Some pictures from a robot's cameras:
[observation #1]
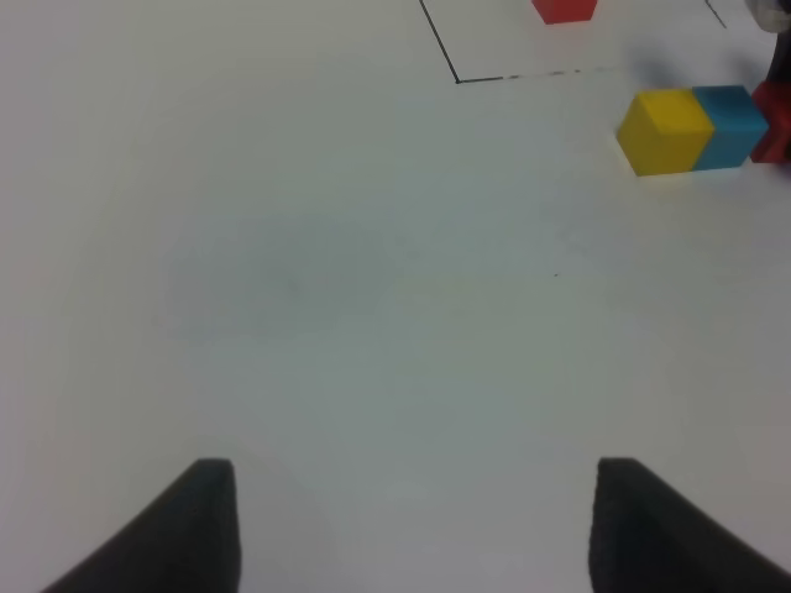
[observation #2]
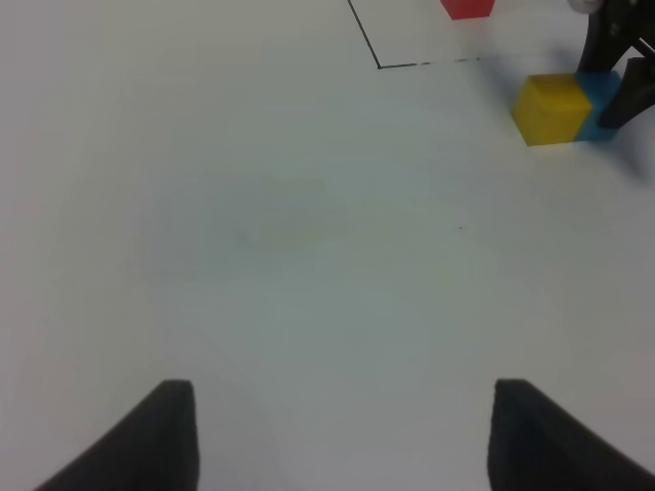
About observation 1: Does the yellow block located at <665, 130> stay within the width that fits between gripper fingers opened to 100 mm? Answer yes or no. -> yes
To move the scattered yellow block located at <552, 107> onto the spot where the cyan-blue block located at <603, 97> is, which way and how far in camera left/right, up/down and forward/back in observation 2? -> right by 41 mm; up by 9 mm; forward by 9 mm
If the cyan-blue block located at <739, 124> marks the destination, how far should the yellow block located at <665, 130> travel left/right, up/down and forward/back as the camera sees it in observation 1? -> right by 48 mm; up by 5 mm; forward by 8 mm
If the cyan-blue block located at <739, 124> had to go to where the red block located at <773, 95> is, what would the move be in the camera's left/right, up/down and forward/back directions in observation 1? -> right by 27 mm; up by 21 mm; forward by 14 mm
